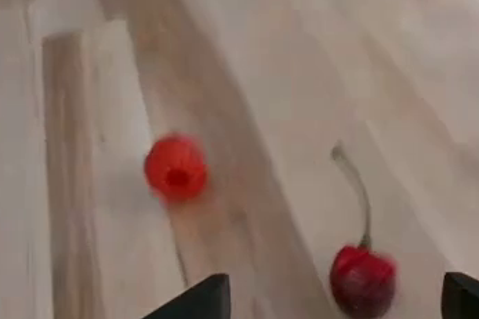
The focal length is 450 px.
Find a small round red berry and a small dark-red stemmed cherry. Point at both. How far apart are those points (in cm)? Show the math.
Small round red berry: at (177, 169), depth ≈ 16.0 cm
Small dark-red stemmed cherry: at (363, 282), depth ≈ 13.6 cm
Gap across the image ≈ 7.3 cm
Depth gap = 16.0 - 13.6 = 2.4 cm
Distance = sqrt(gap across the image^2 + depth gap^2) = sqrt(7.3^2 + 2.4^2) = 7.7 cm
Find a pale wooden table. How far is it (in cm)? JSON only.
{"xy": [17, 173], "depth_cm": 18.3}
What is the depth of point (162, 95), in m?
0.205
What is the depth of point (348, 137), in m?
0.186
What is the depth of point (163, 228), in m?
0.165
